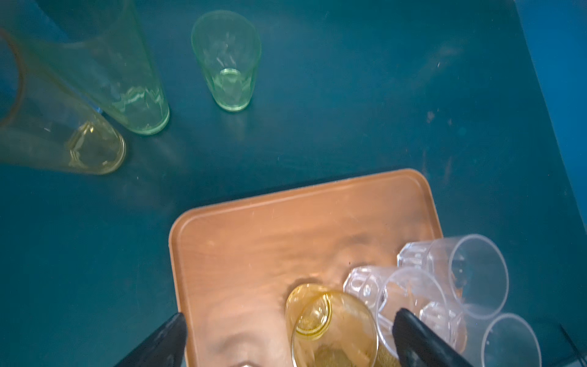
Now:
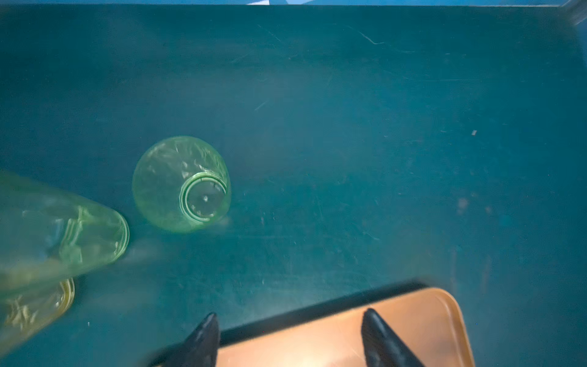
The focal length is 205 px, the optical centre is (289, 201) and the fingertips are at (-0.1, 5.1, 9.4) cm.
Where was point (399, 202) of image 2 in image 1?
[382, 111]
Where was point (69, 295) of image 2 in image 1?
[121, 154]
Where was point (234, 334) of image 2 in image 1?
[257, 194]
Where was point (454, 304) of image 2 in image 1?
[425, 183]
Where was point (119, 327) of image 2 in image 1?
[163, 183]
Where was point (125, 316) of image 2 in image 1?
[167, 175]
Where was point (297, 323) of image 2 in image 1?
[307, 186]
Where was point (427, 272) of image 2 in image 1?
[404, 163]
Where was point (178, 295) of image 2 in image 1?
[211, 163]
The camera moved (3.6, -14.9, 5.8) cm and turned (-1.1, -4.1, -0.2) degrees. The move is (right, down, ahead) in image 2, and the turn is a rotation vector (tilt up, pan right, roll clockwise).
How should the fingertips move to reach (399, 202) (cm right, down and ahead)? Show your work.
Same point in image 1: (382, 111)
Lens distortion: small, but non-square pixels can throw off triangulation
Depth by eye ≈ 27.1 cm
Right of the camera = (x − centre x) × depth / focal length = (399 − 289) × 27.1 / 205 = 14.5 cm
Down from the camera = (y − centre y) × depth / focal length = (202 − 201) × 27.1 / 205 = 0.1 cm
From the fingertips = (right, down, depth) − fingertips = (14.5, 0.1, 27.1) − (-0.1, 5.1, 9.4) = (14.6, -5.0, 17.7) cm
Between the fingers? no
